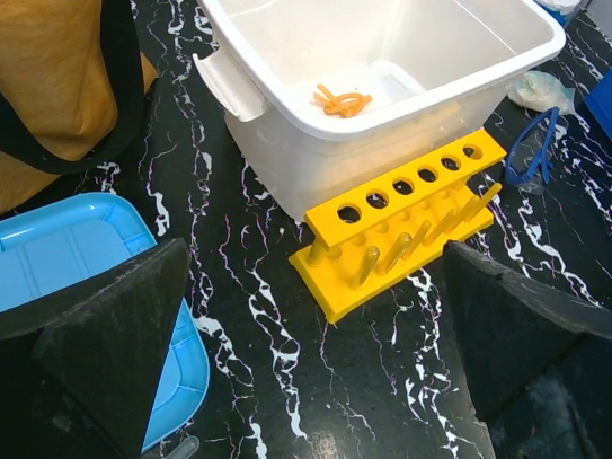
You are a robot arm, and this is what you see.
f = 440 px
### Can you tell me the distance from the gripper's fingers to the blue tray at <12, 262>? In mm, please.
369 mm

